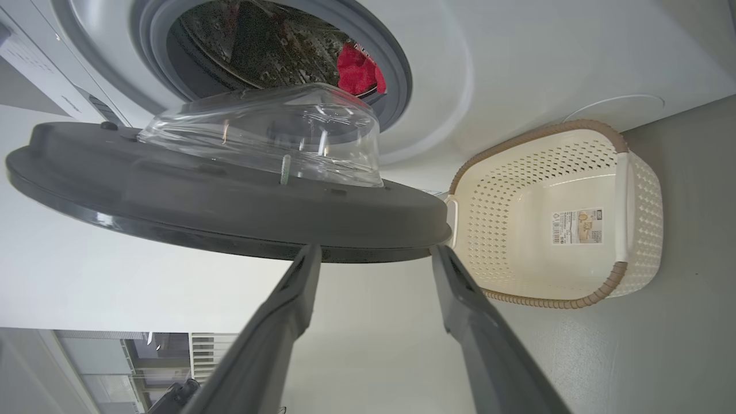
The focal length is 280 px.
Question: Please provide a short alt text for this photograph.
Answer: A gripper is positioned before the open door of a front-loading machine, with a laundry basket nearby.

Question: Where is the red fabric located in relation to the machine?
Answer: Inside the machine's drum

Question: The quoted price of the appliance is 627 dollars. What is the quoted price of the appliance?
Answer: The quoted price of the appliance is 627 dollars.

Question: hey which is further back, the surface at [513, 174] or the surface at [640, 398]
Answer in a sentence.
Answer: It would be the surface at [513, 174].

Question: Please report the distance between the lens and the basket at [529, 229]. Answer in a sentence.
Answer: The camera is 55.4cm from the basket at [529, 229].

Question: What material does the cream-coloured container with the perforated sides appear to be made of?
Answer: Plastic

